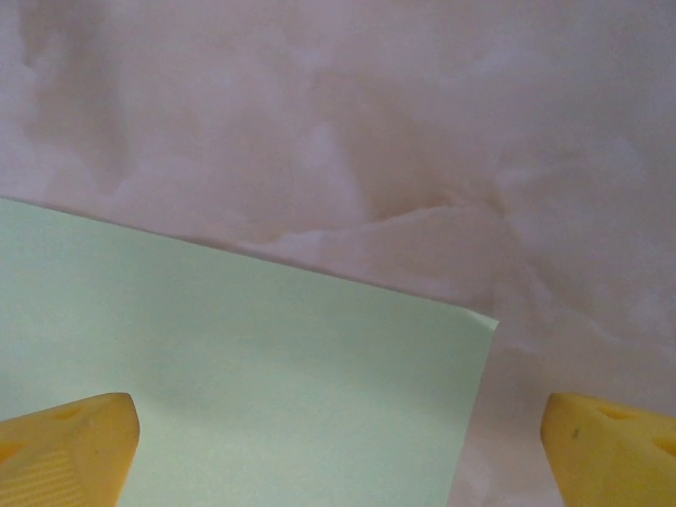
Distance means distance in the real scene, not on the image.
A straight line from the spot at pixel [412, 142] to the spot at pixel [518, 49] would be thirty-two millimetres long.
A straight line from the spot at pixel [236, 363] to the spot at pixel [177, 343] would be sixteen millimetres long.
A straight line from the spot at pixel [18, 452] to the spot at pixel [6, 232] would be sixty-eight millimetres long.
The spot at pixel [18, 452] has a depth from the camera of sixty-six millimetres.
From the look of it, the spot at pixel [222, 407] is one hundred eight millimetres from the camera.
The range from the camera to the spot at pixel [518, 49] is ninety-five millimetres.
